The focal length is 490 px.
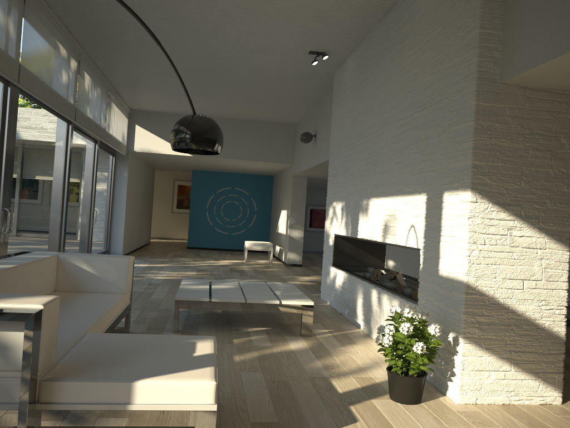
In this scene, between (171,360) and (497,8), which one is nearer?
(171,360)

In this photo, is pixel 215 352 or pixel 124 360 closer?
pixel 124 360

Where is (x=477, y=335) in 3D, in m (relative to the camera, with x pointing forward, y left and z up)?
(2.98, -1.16, -0.77)

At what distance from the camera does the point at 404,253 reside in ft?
30.2

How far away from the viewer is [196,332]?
4.28 meters

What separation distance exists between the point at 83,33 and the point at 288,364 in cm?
457

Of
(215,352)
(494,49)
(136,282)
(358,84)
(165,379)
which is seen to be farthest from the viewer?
(136,282)

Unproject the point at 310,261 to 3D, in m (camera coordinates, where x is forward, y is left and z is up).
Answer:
(12.13, -0.64, -1.33)

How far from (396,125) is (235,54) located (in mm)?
2785

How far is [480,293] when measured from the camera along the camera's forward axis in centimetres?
298

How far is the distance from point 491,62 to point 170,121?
8172mm

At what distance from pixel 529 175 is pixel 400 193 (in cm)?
117

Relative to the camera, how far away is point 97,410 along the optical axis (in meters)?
1.92

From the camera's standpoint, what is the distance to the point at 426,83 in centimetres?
371

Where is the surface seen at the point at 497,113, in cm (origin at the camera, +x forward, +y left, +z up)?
(302, -130, 57)

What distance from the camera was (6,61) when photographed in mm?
4174

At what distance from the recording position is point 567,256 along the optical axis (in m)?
3.07

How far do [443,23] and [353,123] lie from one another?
7.20 feet

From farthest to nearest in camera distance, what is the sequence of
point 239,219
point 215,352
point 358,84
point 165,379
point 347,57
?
1. point 239,219
2. point 347,57
3. point 358,84
4. point 215,352
5. point 165,379

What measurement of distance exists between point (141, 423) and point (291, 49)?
484 centimetres

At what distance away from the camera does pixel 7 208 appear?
4.39 meters

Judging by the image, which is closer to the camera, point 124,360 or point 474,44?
point 124,360

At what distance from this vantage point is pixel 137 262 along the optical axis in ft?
31.3
